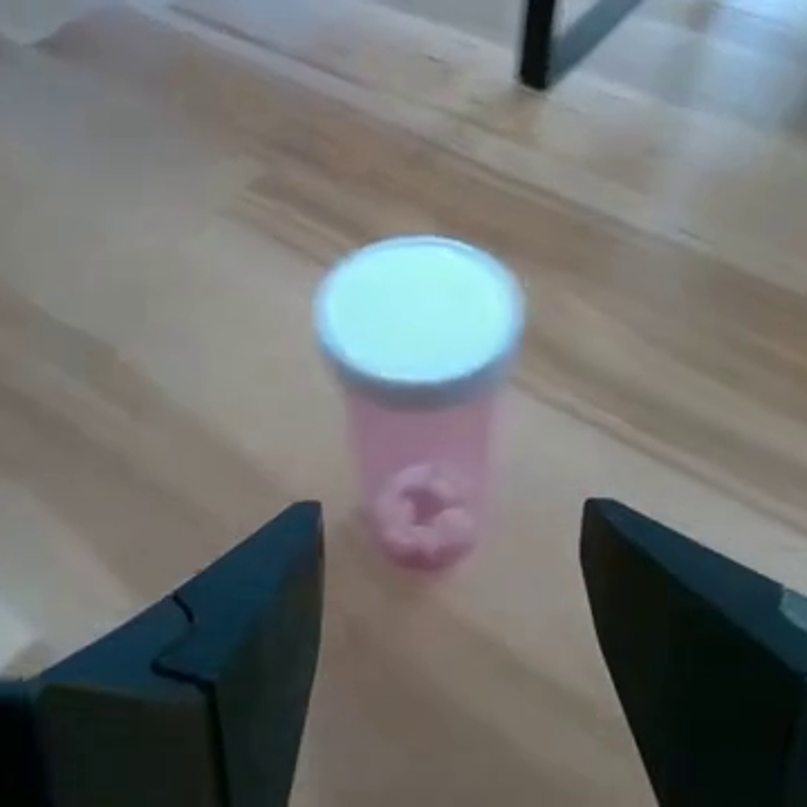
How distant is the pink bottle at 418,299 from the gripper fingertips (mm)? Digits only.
36

